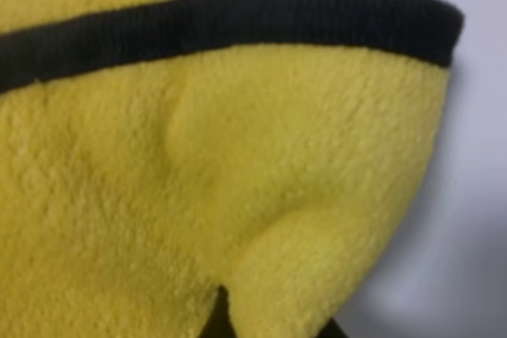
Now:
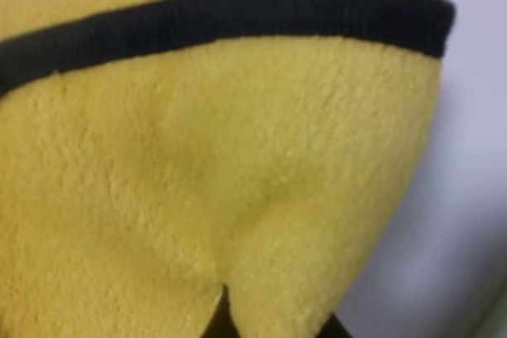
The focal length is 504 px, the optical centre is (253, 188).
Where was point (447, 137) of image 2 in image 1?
out of view
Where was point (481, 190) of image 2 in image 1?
out of view
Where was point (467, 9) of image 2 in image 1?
out of view
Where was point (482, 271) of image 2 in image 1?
out of view
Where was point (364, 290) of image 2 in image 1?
out of view
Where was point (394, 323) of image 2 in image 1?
out of view
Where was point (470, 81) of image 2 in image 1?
out of view
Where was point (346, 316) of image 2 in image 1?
out of view
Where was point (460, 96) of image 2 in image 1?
out of view
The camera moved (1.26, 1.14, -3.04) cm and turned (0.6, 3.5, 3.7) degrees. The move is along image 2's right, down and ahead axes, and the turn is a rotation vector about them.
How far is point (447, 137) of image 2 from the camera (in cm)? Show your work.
Match in image 1: out of view, so can't triangulate
Depth ~ 15.0 cm
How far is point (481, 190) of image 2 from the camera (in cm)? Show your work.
Match in image 1: out of view, so can't triangulate
Depth ~ 15.6 cm
